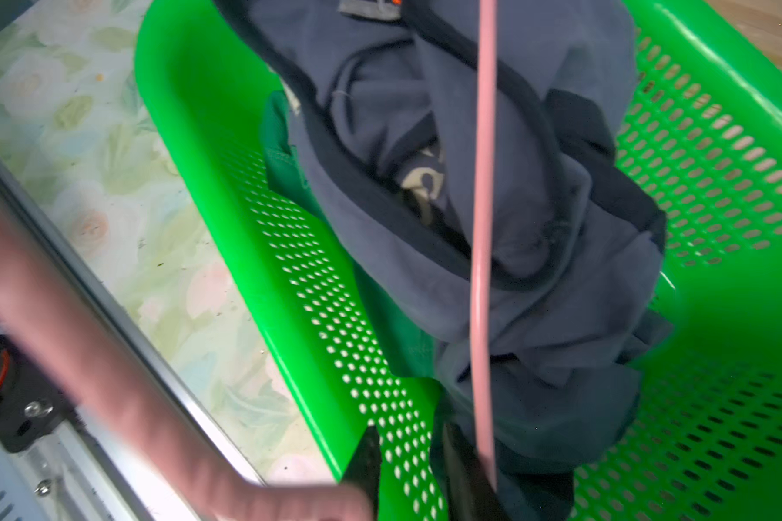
Query: Robot, how far up or down in your own frame do you need to shift to line up with the green basket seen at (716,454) (cm)?
Result: Down 4.5 cm
Query: Along the approach vector, what's the offset from the TCP to the green basket (cm)?
Result: 2.5 cm
Query: Which way is the green basket from the gripper, left or right?
Result: Right
